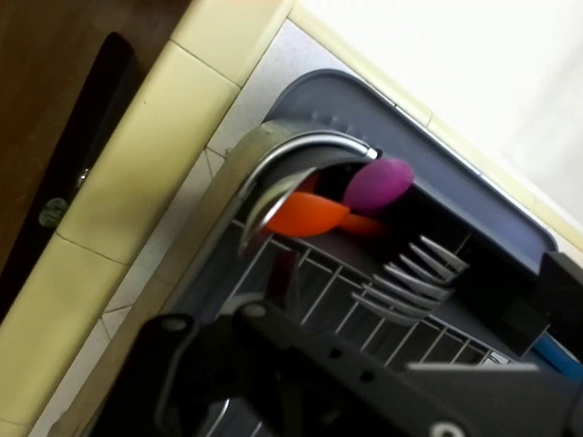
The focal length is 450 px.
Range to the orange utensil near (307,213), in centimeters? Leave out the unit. 17.5
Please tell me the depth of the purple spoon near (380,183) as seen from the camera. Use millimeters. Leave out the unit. 182
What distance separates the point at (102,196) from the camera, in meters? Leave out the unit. 0.322
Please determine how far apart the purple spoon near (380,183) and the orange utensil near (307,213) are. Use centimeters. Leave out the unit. 3.4
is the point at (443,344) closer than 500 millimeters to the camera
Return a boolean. True
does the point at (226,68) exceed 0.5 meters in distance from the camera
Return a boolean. False
